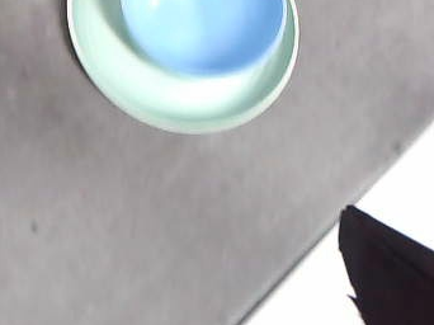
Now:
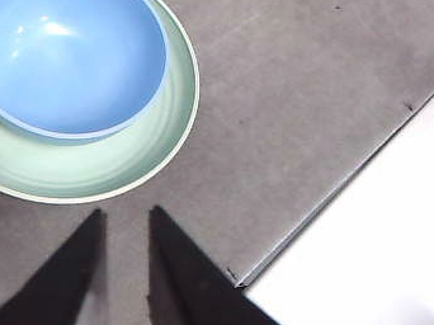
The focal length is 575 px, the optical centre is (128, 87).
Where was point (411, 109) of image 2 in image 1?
[398, 151]
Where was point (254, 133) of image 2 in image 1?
[249, 186]
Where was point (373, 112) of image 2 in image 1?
[362, 156]
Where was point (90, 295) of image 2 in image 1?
on the gripper
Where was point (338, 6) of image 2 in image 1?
[337, 43]
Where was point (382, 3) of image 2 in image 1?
[382, 35]
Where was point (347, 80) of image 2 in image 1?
[340, 124]
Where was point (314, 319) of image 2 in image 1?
out of view
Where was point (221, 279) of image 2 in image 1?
on the gripper
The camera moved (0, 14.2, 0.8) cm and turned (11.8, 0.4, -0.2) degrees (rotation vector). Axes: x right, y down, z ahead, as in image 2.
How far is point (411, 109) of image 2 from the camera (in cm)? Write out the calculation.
Same point in image 1: (398, 151)
Lens distortion: small
With the camera's turn undone = (398, 151) rotated by (-11.8, -0.4, 0.2) degrees = (405, 276)
Disparity in y = 276 − 109 = 167 px
Pixels from centre = 276 − 87 = 189 px
Depth = (focal length × move down − pixels from centre × move ahead) / disparity = (575 × 14.2 − 189 × 0.8) / 167 = (8165 − 151.2) / 167 = 8013.8 / 167 = 48.0 cm
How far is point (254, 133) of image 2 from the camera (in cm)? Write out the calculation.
Same point in image 1: (249, 186)
Lens distortion: small
With the camera's turn undone = (249, 186) rotated by (-11.8, -0.4, 0.2) degrees = (251, 314)
Disparity in y = 314 − 133 = 181 px
Pixels from centre = 314 − 87 = 227 px
Depth = (focal length × move down − pixels from centre × move ahead) / disparity = (575 × 14.2 − 227 × 0.8) / 181 = (8165 − 181.6) / 181 = 7983.4 / 181 = 44.1 cm
